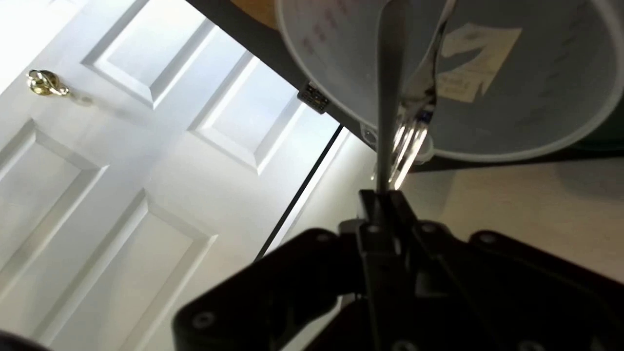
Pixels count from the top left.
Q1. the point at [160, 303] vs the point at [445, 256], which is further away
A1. The farther one is the point at [160, 303].

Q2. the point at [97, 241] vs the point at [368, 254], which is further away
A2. The farther one is the point at [97, 241].

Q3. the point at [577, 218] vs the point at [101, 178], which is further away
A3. The farther one is the point at [101, 178].

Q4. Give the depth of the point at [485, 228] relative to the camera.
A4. Depth: 39.5 centimeters.

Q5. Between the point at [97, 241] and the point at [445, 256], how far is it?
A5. Best guess: 93.8 centimeters.

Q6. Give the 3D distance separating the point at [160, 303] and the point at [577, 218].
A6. About 83.9 centimeters, straight-line.

